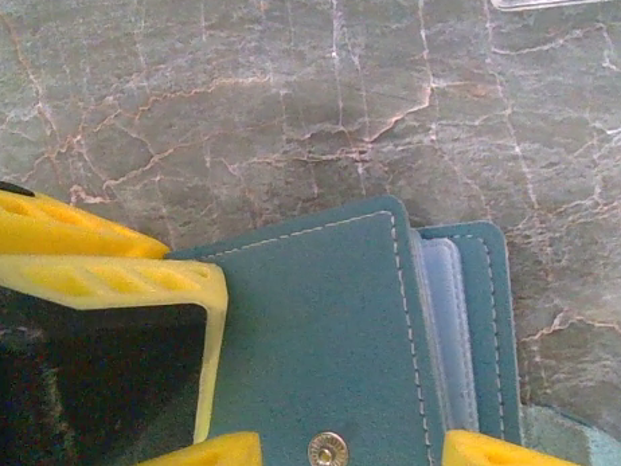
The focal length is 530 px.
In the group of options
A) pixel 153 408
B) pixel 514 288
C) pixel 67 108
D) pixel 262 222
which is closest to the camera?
pixel 153 408

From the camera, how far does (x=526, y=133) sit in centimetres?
11.2

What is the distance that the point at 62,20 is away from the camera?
16.1 centimetres

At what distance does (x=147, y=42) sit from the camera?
149 mm

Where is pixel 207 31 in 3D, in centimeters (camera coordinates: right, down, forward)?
(-2.7, -5.3, 14.2)

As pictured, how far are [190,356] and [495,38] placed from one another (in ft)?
0.302

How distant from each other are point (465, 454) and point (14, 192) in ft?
0.364

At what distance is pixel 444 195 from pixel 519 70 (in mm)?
31

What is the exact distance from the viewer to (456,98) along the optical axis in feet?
0.386

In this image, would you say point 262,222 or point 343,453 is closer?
point 343,453

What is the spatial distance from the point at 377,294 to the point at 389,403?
0.023 meters

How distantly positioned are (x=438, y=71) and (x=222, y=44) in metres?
0.057

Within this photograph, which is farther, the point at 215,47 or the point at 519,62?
the point at 215,47

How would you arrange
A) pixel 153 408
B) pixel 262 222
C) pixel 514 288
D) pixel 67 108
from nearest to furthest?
pixel 153 408, pixel 514 288, pixel 262 222, pixel 67 108

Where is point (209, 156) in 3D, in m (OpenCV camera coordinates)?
(-0.026, -0.020, 0.142)

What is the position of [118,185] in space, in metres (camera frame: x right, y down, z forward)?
(-0.054, -0.013, 0.153)

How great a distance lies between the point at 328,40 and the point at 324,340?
0.235ft

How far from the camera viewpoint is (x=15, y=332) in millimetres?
69

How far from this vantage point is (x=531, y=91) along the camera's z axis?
11.1cm

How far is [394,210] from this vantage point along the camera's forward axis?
0.108 meters

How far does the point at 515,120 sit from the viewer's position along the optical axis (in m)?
0.113

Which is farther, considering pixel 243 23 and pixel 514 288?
pixel 243 23

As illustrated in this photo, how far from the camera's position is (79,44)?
0.519 feet
